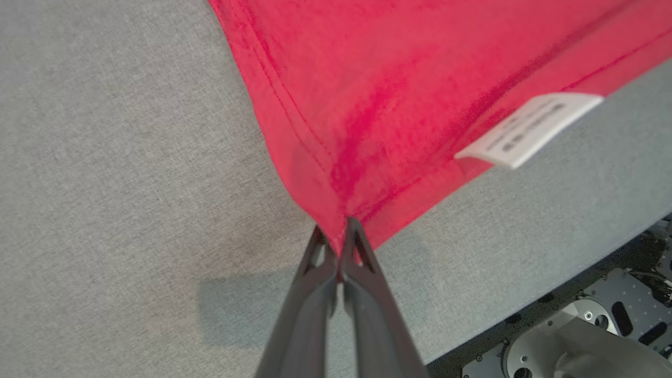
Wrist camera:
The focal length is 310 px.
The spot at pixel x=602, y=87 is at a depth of 18.0 cm.
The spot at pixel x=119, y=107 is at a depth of 17.8 cm.
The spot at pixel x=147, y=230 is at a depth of 18.2 cm.
